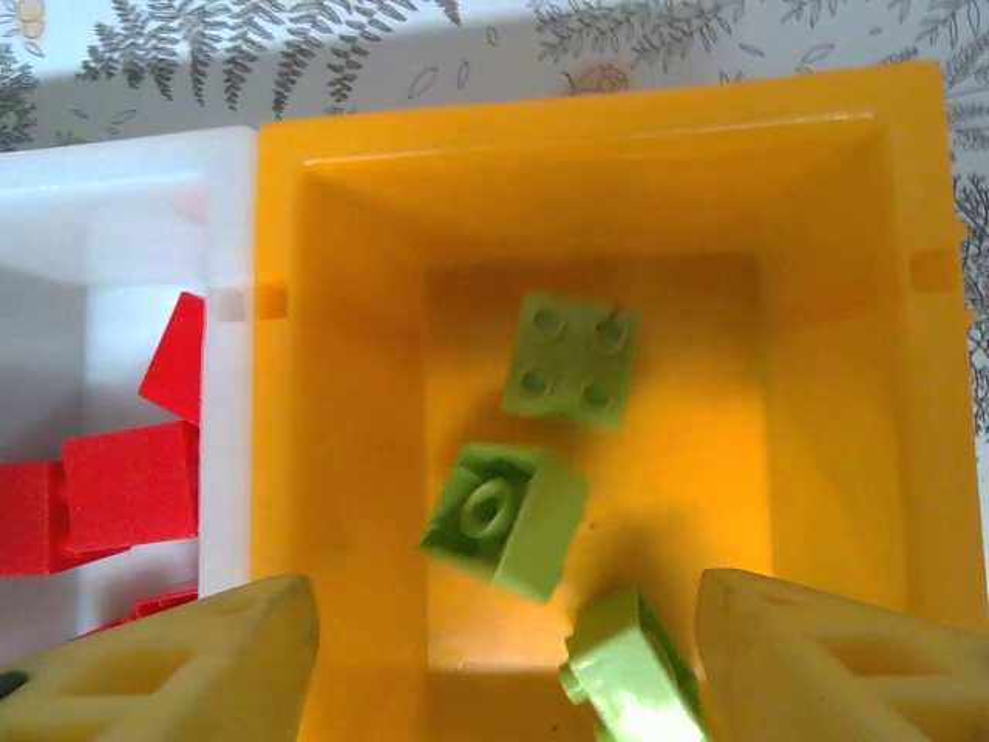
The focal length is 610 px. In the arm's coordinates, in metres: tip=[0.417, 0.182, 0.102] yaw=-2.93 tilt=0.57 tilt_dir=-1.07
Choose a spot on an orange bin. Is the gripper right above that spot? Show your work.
Orange bin: pixel (774, 224)
Spot straight below the gripper: (529, 563)
Error right in the image ≈ 0.057 m
Error up in the image ≈ 0.073 m
Image right, in the arm's axes = (cos(yaw), sin(yaw)) = (cos(-2.93), sin(-2.93)) = (-0.978, -0.210)
Image up, in the arm's axes = (-sin(yaw), cos(yaw)) = (0.210, -0.978)
Move = error right × image right + error up × image up = 0.057 × (-0.978, -0.210) + 0.073 × (0.210, -0.978) = (-0.040, -0.083) m
New position = tip + move = (0.417, 0.182) + (-0.040, -0.083) = (0.377, 0.099) m
Distance to move = √((-0.040)² + (-0.083)²) = 0.092 m
Lined up (within 0.02 m)? 0.092 ≥ 0.02, so no
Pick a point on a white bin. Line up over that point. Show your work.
White bin: pixel (115, 228)
Spot straight below the gripper: (529, 563)
Error right in the image ≈ -0.094 m
Error up in the image ≈ 0.073 m
Image right, in the arm's axes = (cos(yaw), sin(yaw)) = (cos(-2.93), sin(-2.93)) = (-0.978, -0.210)
Image up, in the arm's axes = (-sin(yaw), cos(yaw)) = (0.210, -0.978)
Move = error right × image right + error up × image up = -0.094 × (-0.978, -0.210) + 0.073 × (0.210, -0.978) = (0.107, -0.052) m
New position = tip + move = (0.417, 0.182) + (0.107, -0.052) = (0.524, 0.130) m
Distance to move = √(0.107² + (-0.052)²) = 0.119 m
Already lined up (within 0.02 m)? 0.119 ≥ 0.02, so no
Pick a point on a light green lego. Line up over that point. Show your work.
Light green lego: pixel (502, 524)
Spot straight below the gripper: (529, 563)
Error right in the image ≈ -0.006 m
Error up in the image ≈ 0.006 m
Image right, in the arm's axes = (cos(yaw), sin(yaw)) = (cos(-2.93), sin(-2.93)) = (-0.978, -0.210)
Image up, in the arm's axes = (-sin(yaw), cos(yaw)) = (0.210, -0.978)
Move = error right × image right + error up × image up = -0.006 × (-0.978, -0.210) + 0.006 × (0.210, -0.978) = (0.007, -0.005) m
New position = tip + move = (0.417, 0.182) + (0.007, -0.005) = (0.424, 0.177) m
Distance to move = √(0.007² + (-0.005)²) = 0.009 m
Already lined up (within 0.02 m)? 0.009 < 0.02, so yes
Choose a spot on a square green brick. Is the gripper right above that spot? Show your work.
Square green brick: pixel (575, 347)
Spot straight below the gripper: (529, 563)
Error right in the image ≈ 0.008 m
Error up in the image ≈ 0.047 m
Image right, in the arm's axes = (cos(yaw), sin(yaw)) = (cos(-2.93), sin(-2.93)) = (-0.978, -0.210)
Image up, in the arm's axes = (-sin(yaw), cos(yaw)) = (0.210, -0.978)
Move = error right × image right + error up × image up = 0.008 × (-0.978, -0.210) + 0.047 × (0.210, -0.978) = (0.002, -0.048) m
New position = tip + move = (0.417, 0.182) + (0.002, -0.048) = (0.419, 0.134) m
Distance to move = √(0.002² + (-0.048)²) = 0.048 m
Lined up (within 0.02 m)? 0.048 ≥ 0.02, so no
